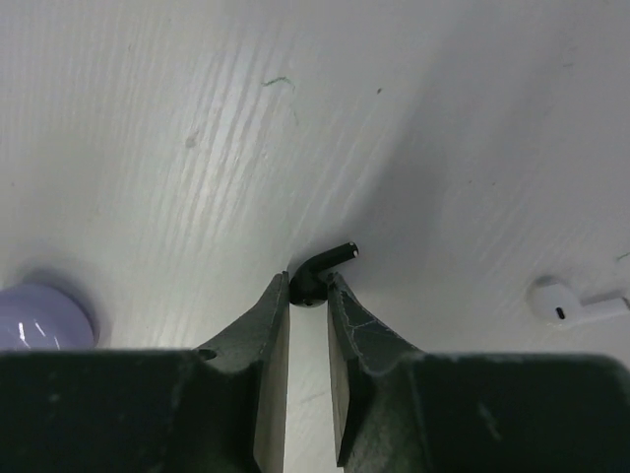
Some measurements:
Measured at the fingertips, my distance to the white earbud at (554, 303) is 88 millimeters.
The distance between the lens and the black earbud at (309, 291) is 148 millimeters.
